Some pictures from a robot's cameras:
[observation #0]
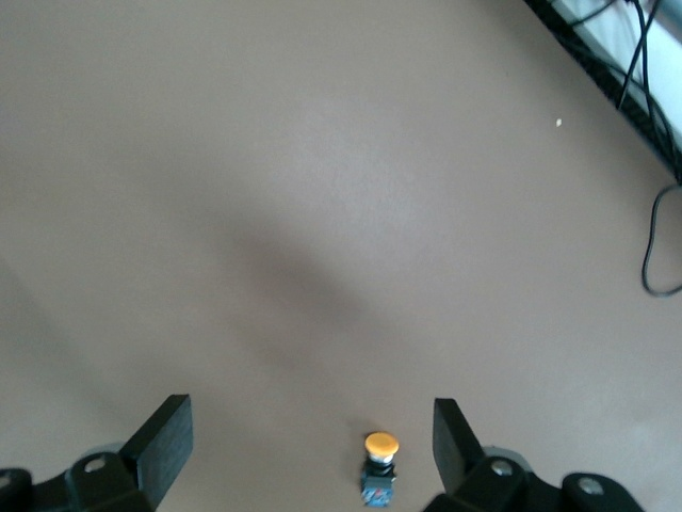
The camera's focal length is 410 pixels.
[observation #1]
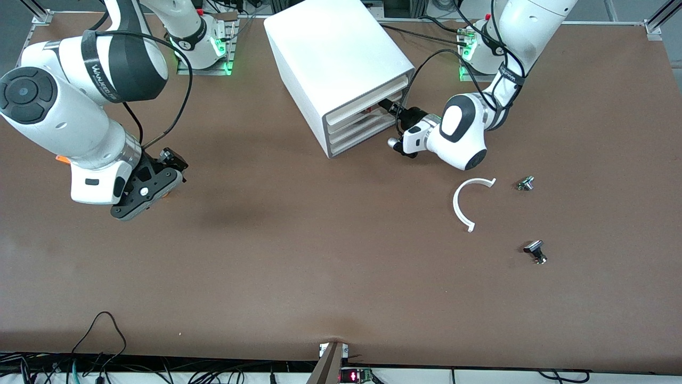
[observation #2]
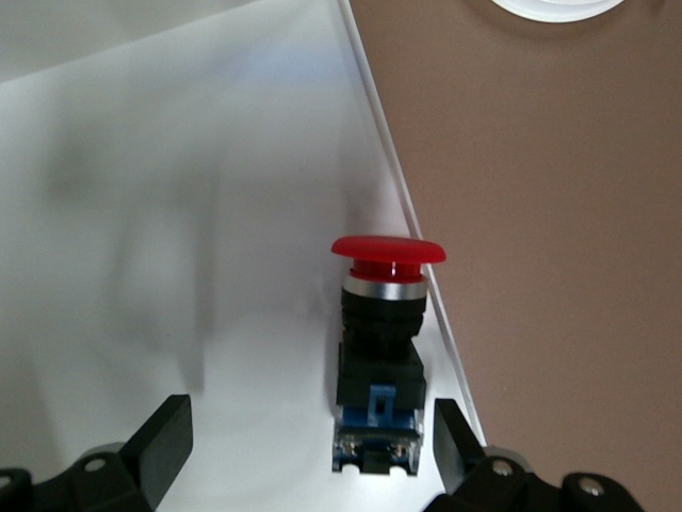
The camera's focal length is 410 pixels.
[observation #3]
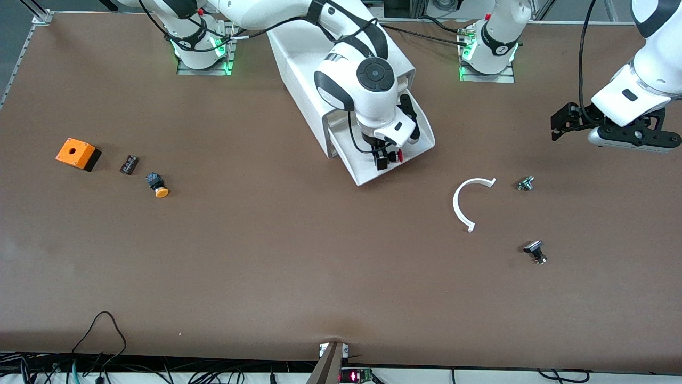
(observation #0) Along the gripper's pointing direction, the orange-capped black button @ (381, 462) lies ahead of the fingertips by 29.2 centimeters.
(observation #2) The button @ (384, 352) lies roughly 4.6 centimeters from the fingertips.
